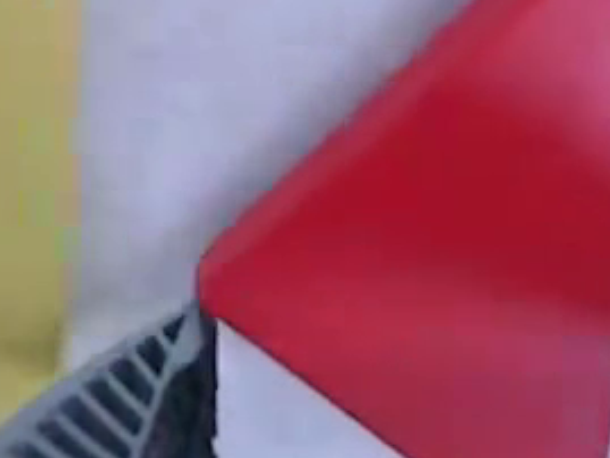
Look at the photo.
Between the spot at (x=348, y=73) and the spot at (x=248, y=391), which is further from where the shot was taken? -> spot at (x=248, y=391)
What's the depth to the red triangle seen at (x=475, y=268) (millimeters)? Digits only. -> 109
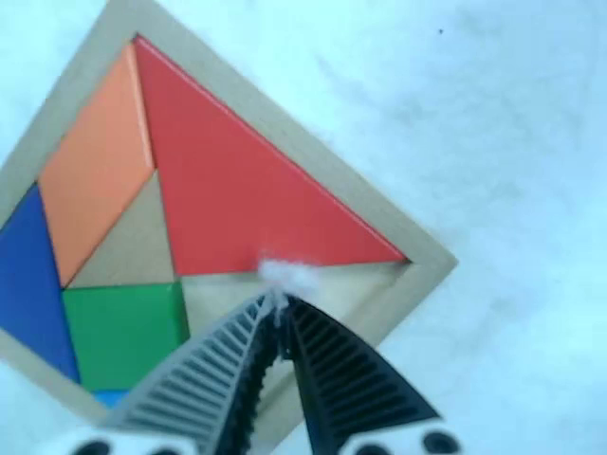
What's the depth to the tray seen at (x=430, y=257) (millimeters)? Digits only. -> 126
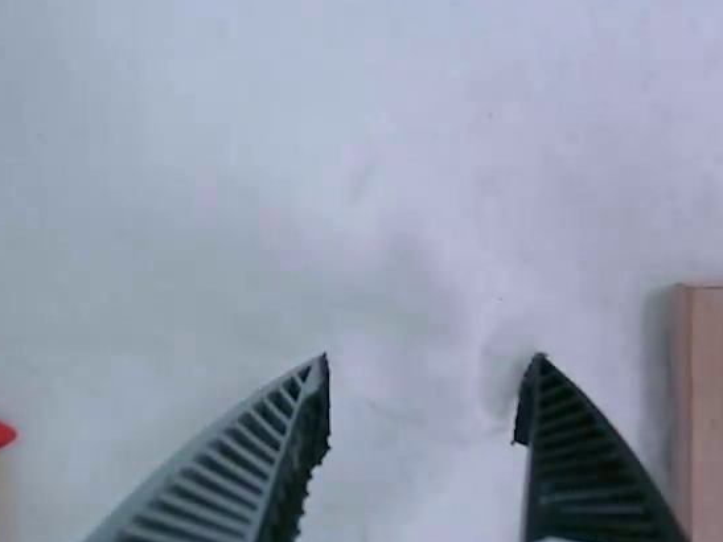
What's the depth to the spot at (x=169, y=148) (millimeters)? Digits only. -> 141
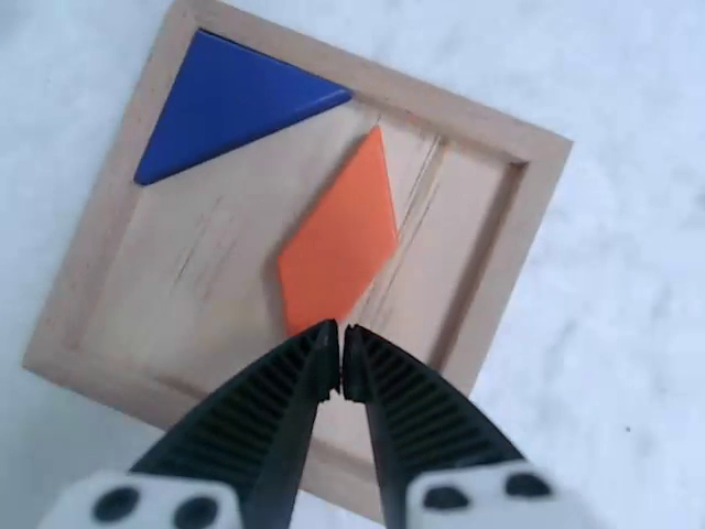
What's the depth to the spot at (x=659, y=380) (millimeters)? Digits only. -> 140
